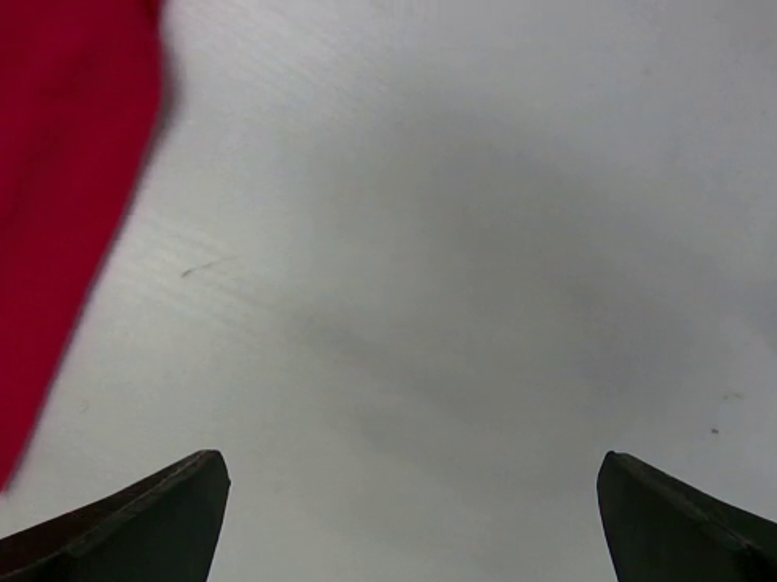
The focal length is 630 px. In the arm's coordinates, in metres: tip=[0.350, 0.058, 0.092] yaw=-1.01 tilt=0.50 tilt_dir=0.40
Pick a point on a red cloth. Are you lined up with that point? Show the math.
Red cloth: pixel (37, 94)
Spot straight below the gripper: (392, 346)
Gap right in the picture ≈ -0.107 m
Gap up in the picture ≈ 0.089 m
Picture right, in the arm's axes = (cos(yaw), sin(yaw)) = (cos(-1.01), sin(-1.01)) = (0.532, -0.847)
Picture up, in the arm's axes = (-sin(yaw), cos(yaw)) = (0.847, 0.532)
Move = gap right * picture right + gap up * picture up = -0.107 * (0.532, -0.847) + 0.089 * (0.847, 0.532) = (0.018, 0.138) m
New position = tip + move = (0.350, 0.058) + (0.018, 0.138) = (0.368, 0.196) m
Distance to move = sqrt(0.018^2 + 0.138^2) = 0.139 m
Lined up (within 0.02 m)? 0.139 >= 0.02, so no
